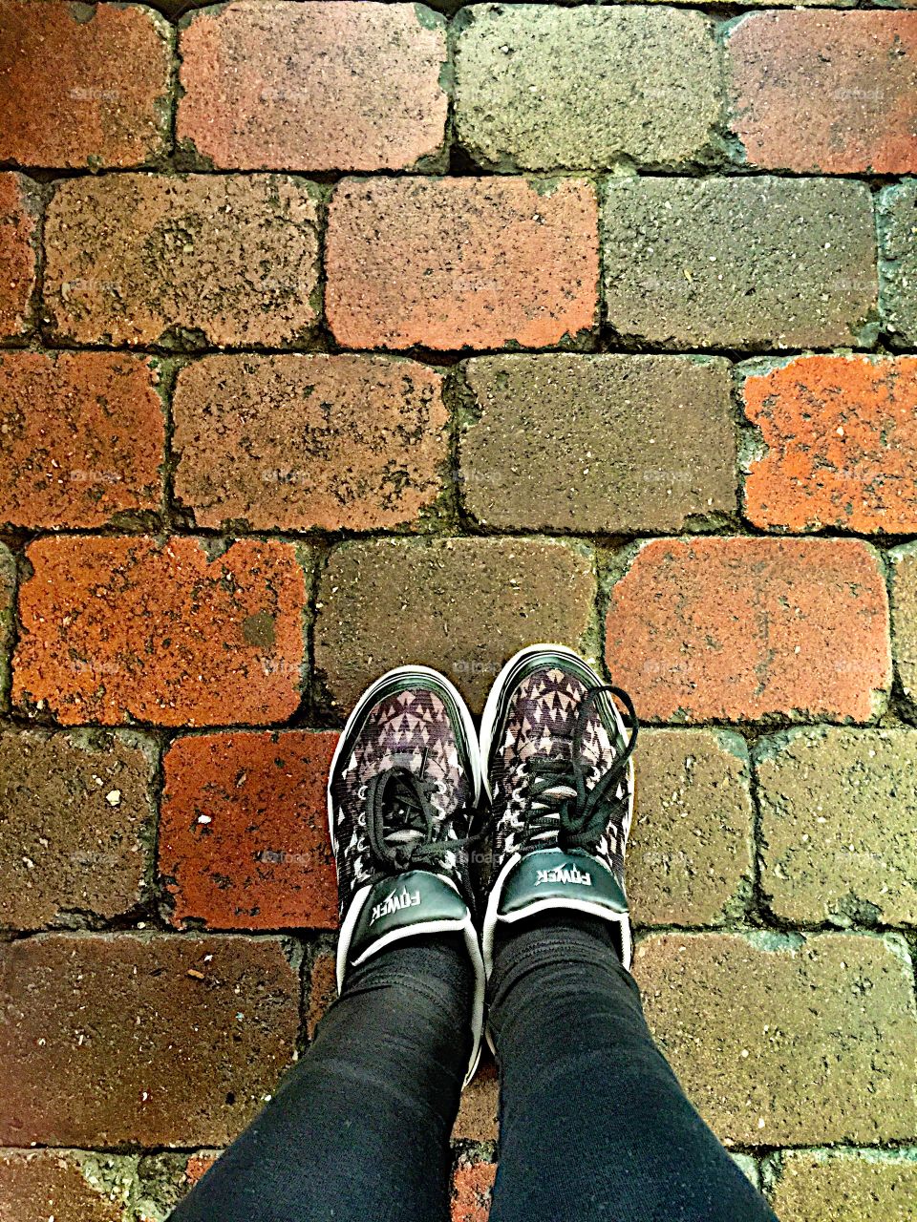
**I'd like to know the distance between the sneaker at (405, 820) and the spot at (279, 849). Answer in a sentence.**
That's roughly 8.2 cm.

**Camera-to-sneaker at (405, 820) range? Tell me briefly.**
About 68.5 cm from the camera.

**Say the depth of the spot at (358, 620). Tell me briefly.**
Roughly 69.8 cm.

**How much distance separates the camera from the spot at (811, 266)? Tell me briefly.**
Roughly 70.8 cm.

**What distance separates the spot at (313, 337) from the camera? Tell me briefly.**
Estimated at 70.7 cm.

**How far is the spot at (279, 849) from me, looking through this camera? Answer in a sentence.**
It's about 68.9 cm away.

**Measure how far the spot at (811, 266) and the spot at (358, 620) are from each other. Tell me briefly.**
Approximately 37.3 cm.

